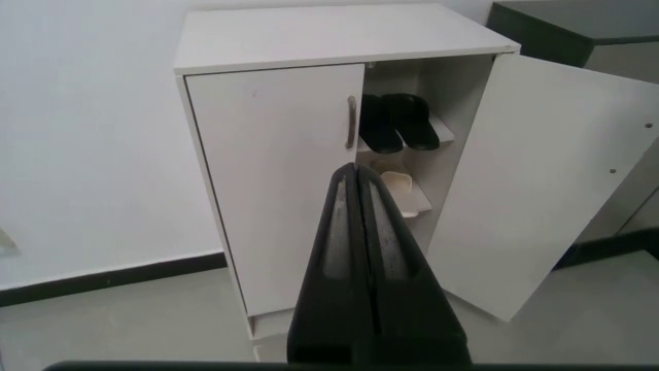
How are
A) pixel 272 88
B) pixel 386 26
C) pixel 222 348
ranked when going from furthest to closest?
pixel 222 348, pixel 386 26, pixel 272 88

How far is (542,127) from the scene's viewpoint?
0.594m

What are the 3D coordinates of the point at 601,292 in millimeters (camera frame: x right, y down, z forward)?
(962, 356, 1175)

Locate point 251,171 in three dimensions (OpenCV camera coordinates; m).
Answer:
(-0.127, -0.031, 0.569)

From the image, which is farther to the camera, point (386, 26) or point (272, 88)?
point (386, 26)

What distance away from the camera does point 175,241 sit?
1.040 meters

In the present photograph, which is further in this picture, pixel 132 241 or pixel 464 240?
pixel 132 241

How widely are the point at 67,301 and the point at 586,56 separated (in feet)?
4.854

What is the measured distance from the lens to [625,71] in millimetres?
662

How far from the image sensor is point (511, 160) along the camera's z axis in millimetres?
658

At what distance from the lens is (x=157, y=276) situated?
3.610 feet

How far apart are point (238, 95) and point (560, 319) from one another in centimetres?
122.3

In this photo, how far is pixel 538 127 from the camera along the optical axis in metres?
0.597

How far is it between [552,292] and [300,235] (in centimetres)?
98.7

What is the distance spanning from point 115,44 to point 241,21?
276 millimetres

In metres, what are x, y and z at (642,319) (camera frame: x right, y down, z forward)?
(1.054, 0.434, 1.127)

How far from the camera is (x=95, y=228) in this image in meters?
0.939

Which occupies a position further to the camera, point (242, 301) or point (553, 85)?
point (242, 301)

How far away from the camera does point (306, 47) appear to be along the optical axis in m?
0.502

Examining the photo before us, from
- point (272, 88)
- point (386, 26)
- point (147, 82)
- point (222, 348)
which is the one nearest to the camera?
point (272, 88)

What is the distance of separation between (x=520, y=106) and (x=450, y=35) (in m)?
0.177

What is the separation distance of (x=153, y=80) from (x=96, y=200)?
0.384m

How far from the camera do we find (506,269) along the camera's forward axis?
31.85 inches
